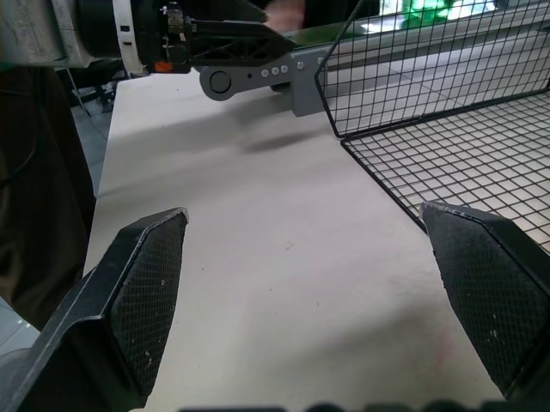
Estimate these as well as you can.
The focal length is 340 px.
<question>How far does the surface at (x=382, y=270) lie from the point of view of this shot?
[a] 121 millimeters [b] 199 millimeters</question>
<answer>[b]</answer>
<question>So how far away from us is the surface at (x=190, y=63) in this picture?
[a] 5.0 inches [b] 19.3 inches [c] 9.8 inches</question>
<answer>[c]</answer>
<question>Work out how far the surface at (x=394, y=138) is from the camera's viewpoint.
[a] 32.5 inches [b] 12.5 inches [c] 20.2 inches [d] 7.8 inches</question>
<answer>[b]</answer>
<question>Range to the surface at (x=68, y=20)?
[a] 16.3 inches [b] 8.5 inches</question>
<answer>[b]</answer>
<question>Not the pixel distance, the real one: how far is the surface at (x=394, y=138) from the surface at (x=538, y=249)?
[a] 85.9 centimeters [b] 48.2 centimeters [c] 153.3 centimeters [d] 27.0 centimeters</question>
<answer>[d]</answer>
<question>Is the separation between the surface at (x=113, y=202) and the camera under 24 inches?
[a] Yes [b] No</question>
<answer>[a]</answer>
